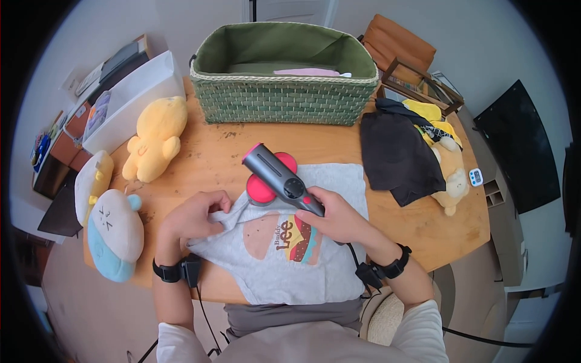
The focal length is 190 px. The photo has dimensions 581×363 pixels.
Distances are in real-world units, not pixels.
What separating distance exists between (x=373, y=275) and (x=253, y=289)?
0.236 m

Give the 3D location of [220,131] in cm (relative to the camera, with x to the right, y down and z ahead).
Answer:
(-18.8, -14.7, 43.0)

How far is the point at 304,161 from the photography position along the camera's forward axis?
1.379 feet

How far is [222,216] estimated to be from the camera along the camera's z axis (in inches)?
13.33

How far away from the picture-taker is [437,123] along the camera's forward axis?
449 millimetres

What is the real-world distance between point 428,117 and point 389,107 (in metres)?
0.192

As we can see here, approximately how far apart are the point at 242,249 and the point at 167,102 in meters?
0.392

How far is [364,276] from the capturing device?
0.305 metres

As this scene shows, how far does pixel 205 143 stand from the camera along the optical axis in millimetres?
417

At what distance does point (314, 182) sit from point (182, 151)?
343 millimetres

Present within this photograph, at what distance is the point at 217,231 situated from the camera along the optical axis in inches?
12.57

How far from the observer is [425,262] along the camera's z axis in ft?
1.268

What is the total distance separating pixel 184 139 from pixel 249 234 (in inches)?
11.93

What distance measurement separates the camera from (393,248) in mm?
283

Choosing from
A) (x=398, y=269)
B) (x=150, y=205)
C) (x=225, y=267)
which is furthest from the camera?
(x=150, y=205)

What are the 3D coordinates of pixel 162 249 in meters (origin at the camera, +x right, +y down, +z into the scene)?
(-0.224, 0.102, 0.246)

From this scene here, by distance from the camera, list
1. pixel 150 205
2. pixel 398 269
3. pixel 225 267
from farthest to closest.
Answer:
pixel 150 205
pixel 225 267
pixel 398 269

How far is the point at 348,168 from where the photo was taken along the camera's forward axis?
416mm

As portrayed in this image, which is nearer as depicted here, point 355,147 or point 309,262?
point 309,262

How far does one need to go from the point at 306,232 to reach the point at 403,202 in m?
0.261

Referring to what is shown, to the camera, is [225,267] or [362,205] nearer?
[225,267]

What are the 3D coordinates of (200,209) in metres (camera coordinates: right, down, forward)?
(-0.164, 0.035, 0.294)

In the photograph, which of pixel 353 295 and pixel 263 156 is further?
pixel 353 295
